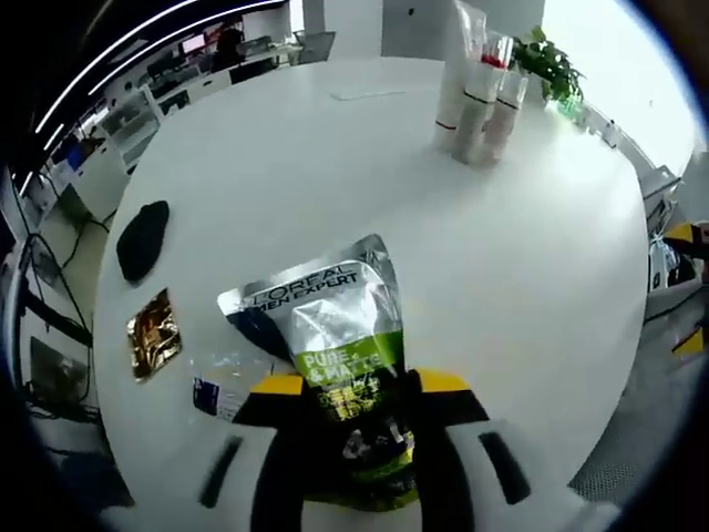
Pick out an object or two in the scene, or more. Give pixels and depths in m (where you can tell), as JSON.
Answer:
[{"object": "green plant", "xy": [551, 67]}, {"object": "gold foil sachet", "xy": [153, 331]}, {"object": "round white table", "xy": [532, 277], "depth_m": 0.154}]

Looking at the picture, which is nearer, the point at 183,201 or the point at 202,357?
the point at 202,357

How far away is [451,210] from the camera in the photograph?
7.52 inches

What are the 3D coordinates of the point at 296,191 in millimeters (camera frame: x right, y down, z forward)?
(-58, -70, 205)

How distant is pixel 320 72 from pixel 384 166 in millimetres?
581

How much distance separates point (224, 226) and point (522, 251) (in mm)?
267

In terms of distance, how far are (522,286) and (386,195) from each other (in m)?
0.139

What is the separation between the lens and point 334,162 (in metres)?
0.229

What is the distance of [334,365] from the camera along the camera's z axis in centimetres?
10.0

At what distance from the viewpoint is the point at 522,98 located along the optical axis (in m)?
0.162

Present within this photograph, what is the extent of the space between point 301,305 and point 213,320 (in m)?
0.080

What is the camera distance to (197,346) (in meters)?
0.128

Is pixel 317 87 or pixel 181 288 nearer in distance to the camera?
pixel 181 288

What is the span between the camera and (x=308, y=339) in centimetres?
10.6

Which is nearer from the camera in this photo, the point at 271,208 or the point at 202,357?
the point at 202,357

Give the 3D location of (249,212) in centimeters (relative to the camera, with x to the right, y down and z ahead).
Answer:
(-9.9, -4.9, 19.3)

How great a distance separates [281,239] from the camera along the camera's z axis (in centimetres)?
17.5

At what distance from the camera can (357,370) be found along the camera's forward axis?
0.323ft
